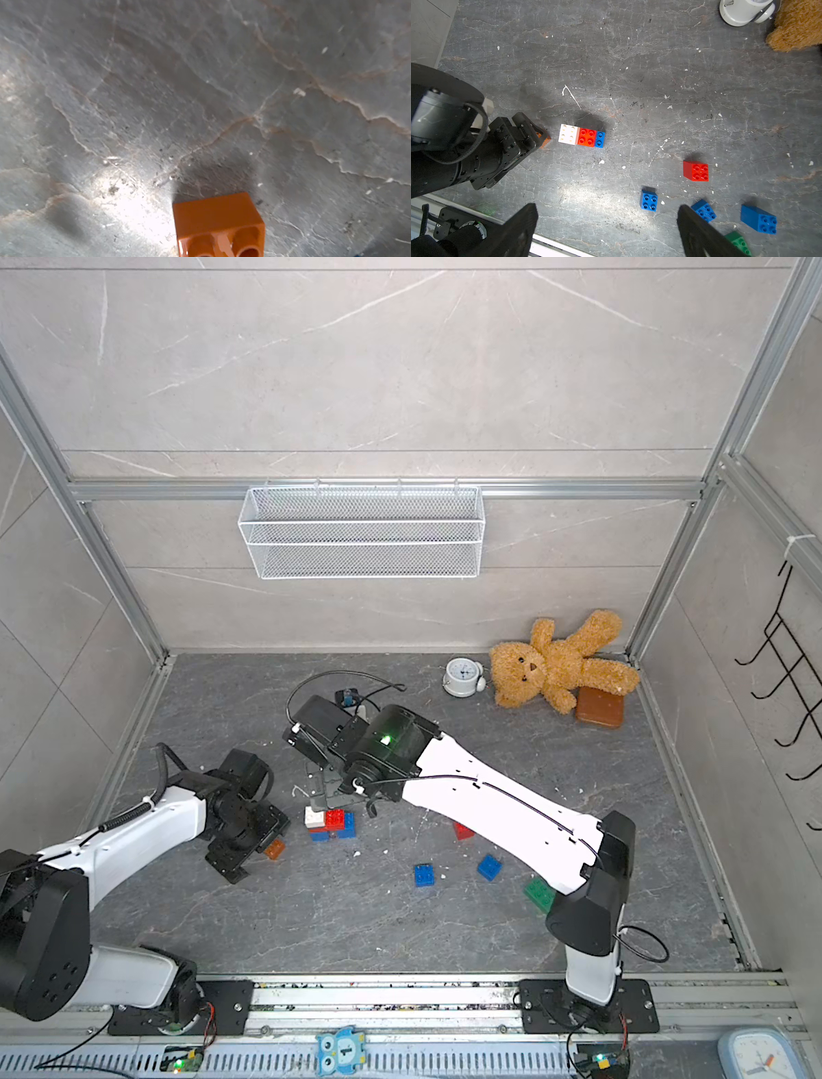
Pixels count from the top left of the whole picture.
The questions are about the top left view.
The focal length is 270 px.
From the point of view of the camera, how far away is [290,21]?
93 mm

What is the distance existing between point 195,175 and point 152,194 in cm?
1.8

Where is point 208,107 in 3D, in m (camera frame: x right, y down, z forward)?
(0.000, -0.007, 0.096)

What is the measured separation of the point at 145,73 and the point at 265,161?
5.6cm

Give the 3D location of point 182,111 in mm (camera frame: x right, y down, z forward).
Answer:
(-8, -5, 95)

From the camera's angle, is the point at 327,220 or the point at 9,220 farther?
the point at 327,220

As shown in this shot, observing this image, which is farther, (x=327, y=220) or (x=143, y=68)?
(x=327, y=220)

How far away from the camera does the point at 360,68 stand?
0.104 metres

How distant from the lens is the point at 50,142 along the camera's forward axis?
0.288 ft

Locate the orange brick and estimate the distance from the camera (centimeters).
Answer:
[220, 249], 9.4 centimeters

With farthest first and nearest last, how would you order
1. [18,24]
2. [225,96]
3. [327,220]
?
1. [327,220]
2. [225,96]
3. [18,24]

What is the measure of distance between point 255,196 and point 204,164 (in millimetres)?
28

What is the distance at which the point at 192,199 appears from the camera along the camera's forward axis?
0.108 m

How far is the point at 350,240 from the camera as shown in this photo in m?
0.135

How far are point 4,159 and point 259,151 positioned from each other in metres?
0.092

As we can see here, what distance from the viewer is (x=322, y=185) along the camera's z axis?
0.119m

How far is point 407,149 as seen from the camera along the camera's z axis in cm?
12.2

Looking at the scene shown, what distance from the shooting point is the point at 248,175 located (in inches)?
4.30
